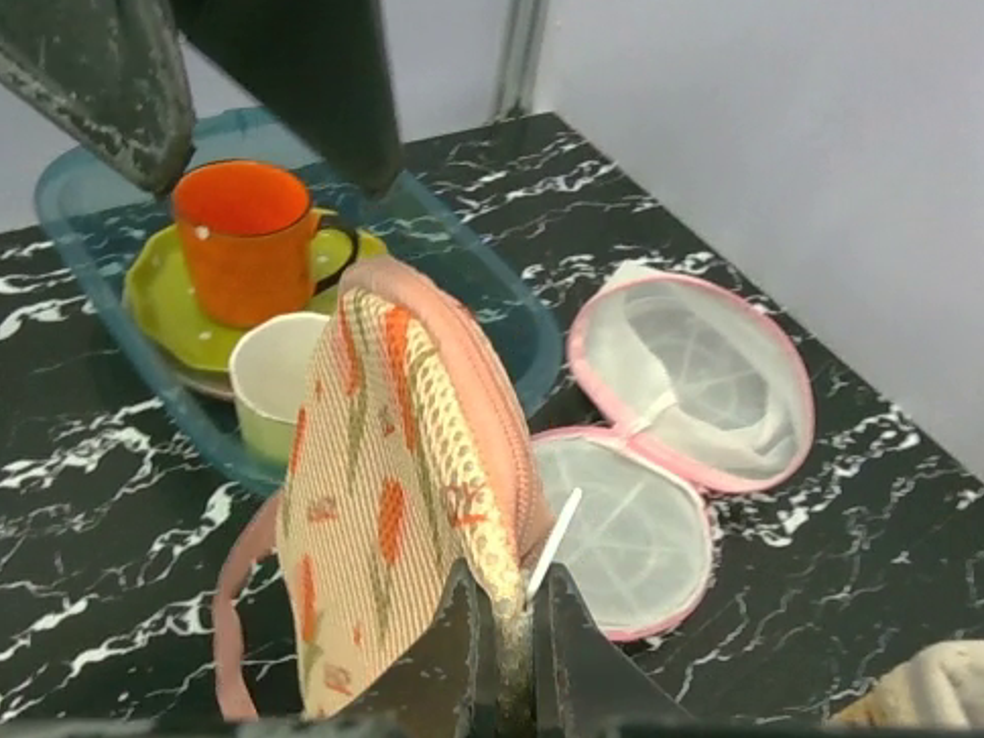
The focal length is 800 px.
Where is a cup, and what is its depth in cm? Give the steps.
Position in the image: (247, 220)
Endpoints: (186, 260), (325, 214)
Apparent span = √((325 - 186)² + (260 - 214)²) = 146 px
Real span ≈ 9.6 cm
Depth = focal length · real span / apparent span = 800 · 9.6 / 146 = 52.6 cm
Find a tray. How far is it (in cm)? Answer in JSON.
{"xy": [98, 220], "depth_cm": 62.2}
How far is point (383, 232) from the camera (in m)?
0.682
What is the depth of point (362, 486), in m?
0.202
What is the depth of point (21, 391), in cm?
52.8
